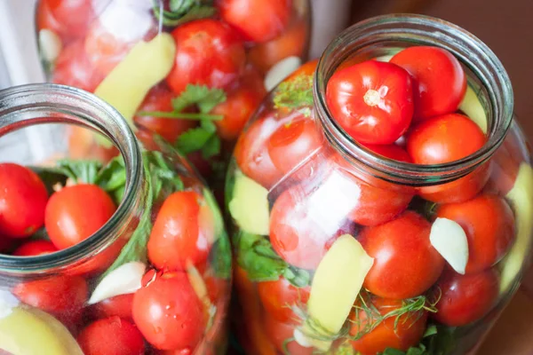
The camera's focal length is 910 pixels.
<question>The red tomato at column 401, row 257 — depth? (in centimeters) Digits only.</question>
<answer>42.7</answer>
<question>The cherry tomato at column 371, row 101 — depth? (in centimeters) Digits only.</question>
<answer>41.9</answer>
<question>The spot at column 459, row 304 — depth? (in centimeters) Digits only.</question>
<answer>45.0</answer>
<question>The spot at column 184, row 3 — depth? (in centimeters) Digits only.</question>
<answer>50.0</answer>
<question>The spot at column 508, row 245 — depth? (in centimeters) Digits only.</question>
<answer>45.1</answer>
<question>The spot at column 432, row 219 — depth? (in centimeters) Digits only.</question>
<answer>43.3</answer>
